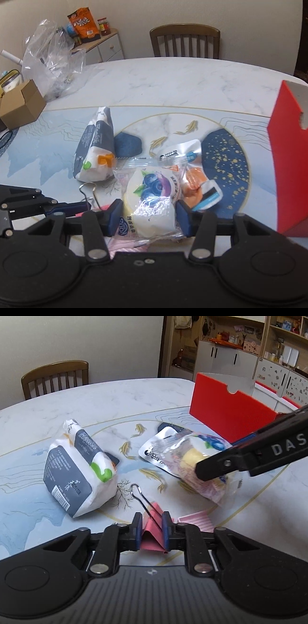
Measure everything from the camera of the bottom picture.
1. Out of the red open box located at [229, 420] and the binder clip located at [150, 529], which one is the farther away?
the red open box
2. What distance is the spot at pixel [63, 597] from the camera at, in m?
roughly 0.040 metres
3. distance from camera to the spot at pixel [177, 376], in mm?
roughly 2795 millimetres
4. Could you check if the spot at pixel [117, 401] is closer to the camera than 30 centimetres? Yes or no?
no
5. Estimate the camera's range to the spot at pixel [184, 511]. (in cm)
roughly 21.3 centimetres
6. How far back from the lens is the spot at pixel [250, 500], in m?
roughly 0.234 metres
